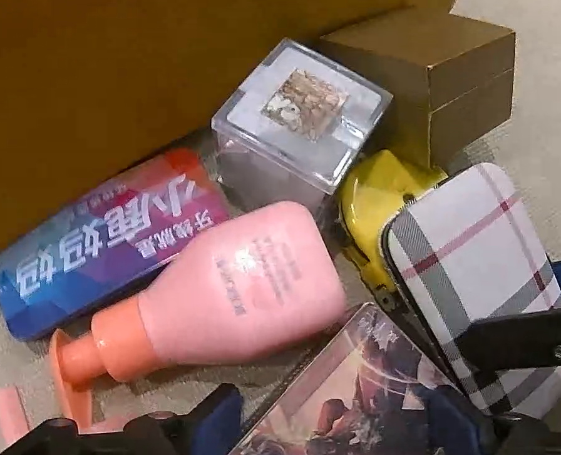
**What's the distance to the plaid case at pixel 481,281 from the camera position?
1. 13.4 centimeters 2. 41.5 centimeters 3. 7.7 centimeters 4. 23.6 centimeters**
1. 13.4 centimeters

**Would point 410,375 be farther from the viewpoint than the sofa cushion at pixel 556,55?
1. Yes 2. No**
2. No

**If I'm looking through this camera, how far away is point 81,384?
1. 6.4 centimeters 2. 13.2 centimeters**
2. 13.2 centimeters

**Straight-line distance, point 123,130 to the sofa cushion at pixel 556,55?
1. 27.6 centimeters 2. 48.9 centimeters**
1. 27.6 centimeters

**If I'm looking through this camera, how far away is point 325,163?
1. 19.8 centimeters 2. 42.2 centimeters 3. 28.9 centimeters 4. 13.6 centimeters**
4. 13.6 centimeters

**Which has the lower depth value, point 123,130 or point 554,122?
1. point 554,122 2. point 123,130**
2. point 123,130

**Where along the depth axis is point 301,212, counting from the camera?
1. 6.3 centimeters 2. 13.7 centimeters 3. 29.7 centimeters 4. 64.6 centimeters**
2. 13.7 centimeters

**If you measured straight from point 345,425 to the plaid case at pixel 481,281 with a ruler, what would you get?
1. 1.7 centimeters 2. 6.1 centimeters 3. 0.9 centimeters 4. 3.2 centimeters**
2. 6.1 centimeters

